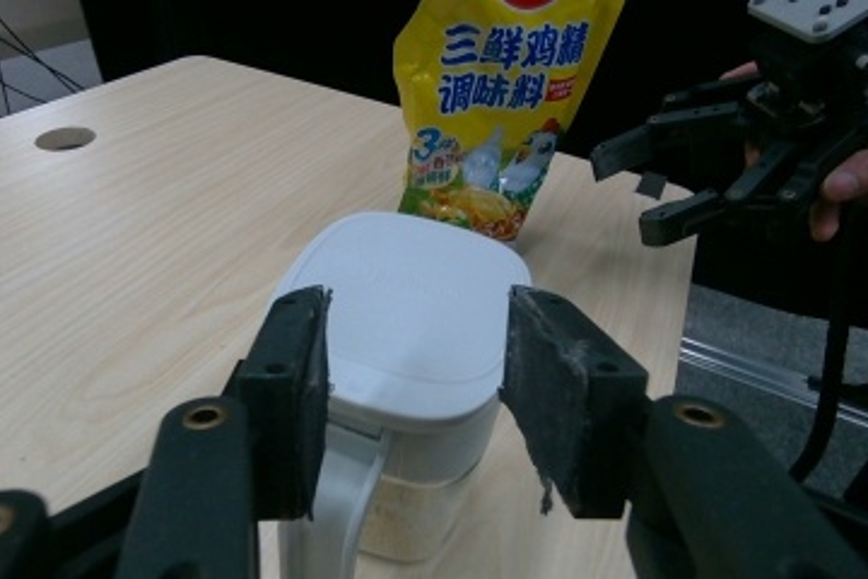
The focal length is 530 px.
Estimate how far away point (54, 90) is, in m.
1.503
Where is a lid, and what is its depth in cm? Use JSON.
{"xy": [420, 276], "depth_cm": 16.7}
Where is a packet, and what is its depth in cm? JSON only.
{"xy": [495, 56], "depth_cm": 29.4}
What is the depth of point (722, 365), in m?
1.263
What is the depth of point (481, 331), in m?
0.150
